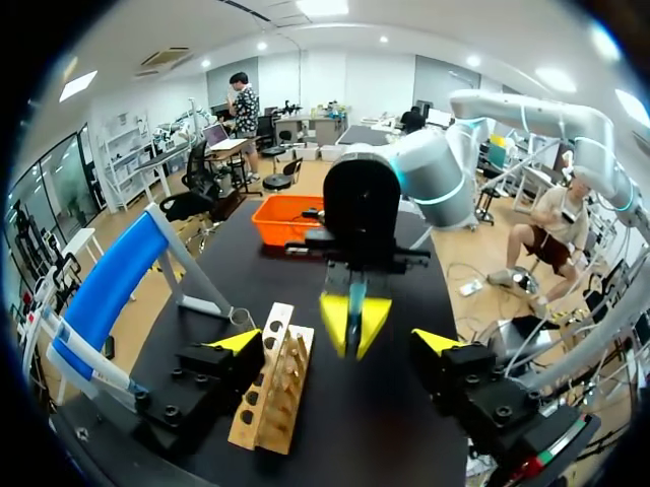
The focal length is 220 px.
> Identify the one closer to the camera: the point at (326, 118) or the point at (437, 102).
point at (326, 118)
> Estimate, in the real 3D scene, the distance from the point at (262, 121) to the point at (326, 118). [m] Roughly is fine. Just the number.
1.4
> Of the point at (262, 121) and the point at (219, 158), which is a longer way from the camera?
point at (262, 121)
